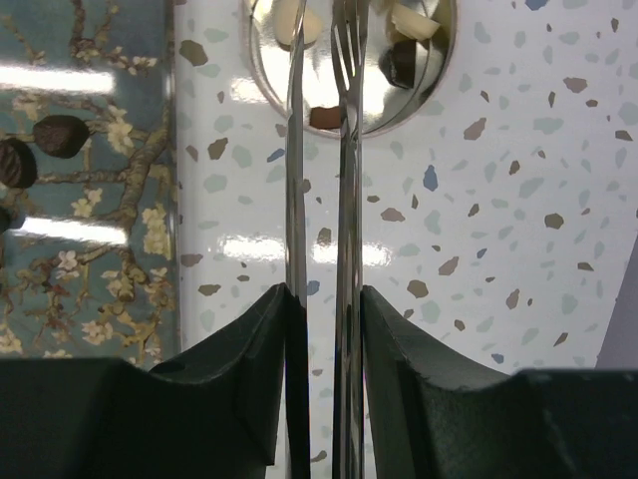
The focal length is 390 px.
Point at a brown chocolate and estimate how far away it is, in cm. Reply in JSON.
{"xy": [61, 135], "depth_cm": 27.5}
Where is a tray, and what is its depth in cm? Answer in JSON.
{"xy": [90, 271], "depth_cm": 32.0}
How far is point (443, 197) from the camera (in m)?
0.336
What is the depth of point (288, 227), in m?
0.330
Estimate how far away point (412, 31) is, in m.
0.270
